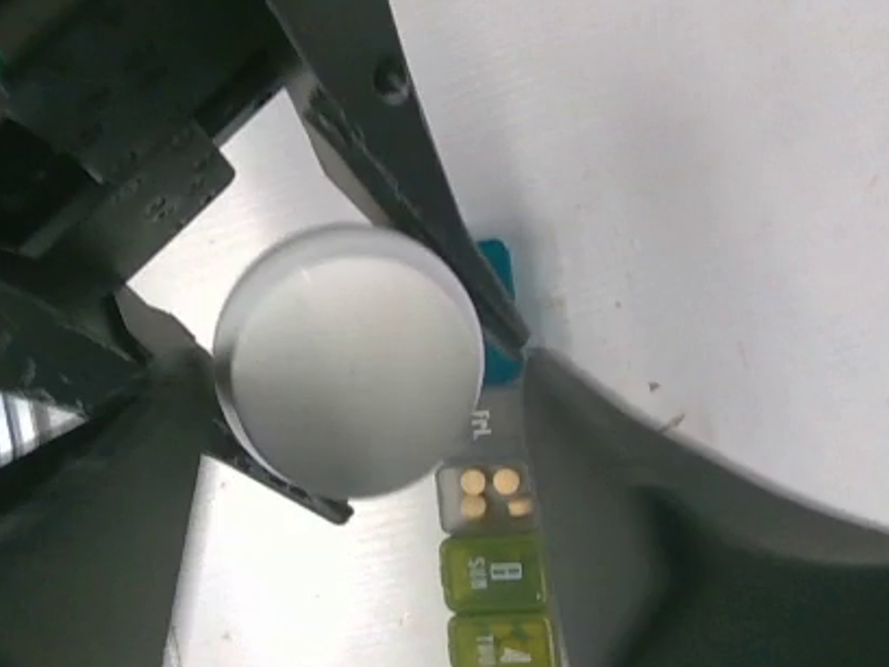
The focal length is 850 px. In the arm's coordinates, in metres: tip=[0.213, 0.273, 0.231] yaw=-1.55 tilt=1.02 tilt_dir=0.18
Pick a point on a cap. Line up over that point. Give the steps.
Cap: at (346, 361)
Going straight down, the gripper lands at: (366, 362)
Error right in the image ≈ 0.002 m
Error up in the image ≈ 0.000 m
Image right, in the arm's axes = (cos(yaw), sin(yaw)) = (cos(-1.55), sin(-1.55)) = (0.021, -1.000)
Image up, in the arm's axes = (-sin(yaw), cos(yaw)) = (1.000, 0.021)
Move = error right × image right + error up × image up = 0.002 × (0.021, -1.000) + 0.000 × (1.000, 0.021) = (0.000, -0.002) m
New position = tip + move = (0.213, 0.273) + (0.000, -0.002) = (0.213, 0.271) m
Distance to move = √(0.000² + (-0.002)²) = 0.002 m
Lined up before moving (within 0.02 m)? 0.002 < 0.02, so yes
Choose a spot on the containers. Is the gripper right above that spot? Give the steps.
Containers: at (501, 594)
Going straight down, the gripper lands at: (366, 362)
Error right in the image ≈ 0.003 m
Error up in the image ≈ -0.089 m
Image right, in the arm's axes = (cos(yaw), sin(yaw)) = (cos(-1.55), sin(-1.55)) = (0.021, -1.000)
Image up, in the arm's axes = (-sin(yaw), cos(yaw)) = (1.000, 0.021)
Move = error right × image right + error up × image up = 0.003 × (0.021, -1.000) + (-0.089) × (1.000, 0.021) = (-0.089, -0.005) m
New position = tip + move = (0.213, 0.273) + (-0.089, -0.005) = (0.124, 0.268) m
Distance to move = √((-0.089)² + (-0.005)²) = 0.089 m
Lined up (within 0.02 m)? 0.089 ≥ 0.02, so no
